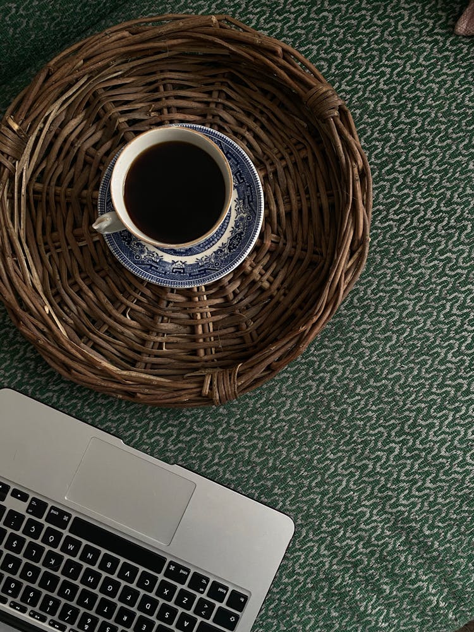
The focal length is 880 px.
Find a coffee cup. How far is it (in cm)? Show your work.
Pixel: (169, 189)
Edges: (96, 229), (225, 157)
Apparent size = √((225 − 96)² + (229 − 157)²) = 148 px
Real size ≈ 12.5 cm
Distance = focal length × real size / apparent size = 880 × 12.5 / 148 = 74.3 cm
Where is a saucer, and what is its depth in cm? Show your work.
Pixel: (206, 251)
Edges: (129, 270), (262, 189)
Apparent size = √((262 − 129)² + (270 − 189)²) = 156 px
Real size ≈ 13.6 cm
Distance = focal length × real size / apparent size = 880 × 13.6 / 156 = 76.7 cm
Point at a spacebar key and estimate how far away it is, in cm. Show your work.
Pixel: (117, 545)
Edges: (71, 524), (162, 566)
Apparent size = √((162 − 71)² + (566 − 524)²) = 100 px
Real size ≈ 8.9 cm
Distance = focal length × real size / apparent size = 880 × 8.9 / 100 = 78.3 cm
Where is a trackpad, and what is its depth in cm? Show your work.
Pixel: (130, 490)
Edges: (79, 466), (182, 514)
Apparent size = √((182 − 79)² + (514 − 466)²) = 114 px
Real size ≈ 10.2 cm
Distance = focal length × real size / apparent size = 880 × 10.2 / 114 = 78.7 cm
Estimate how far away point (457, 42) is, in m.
0.806
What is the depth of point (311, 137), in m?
0.778
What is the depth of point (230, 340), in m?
0.783
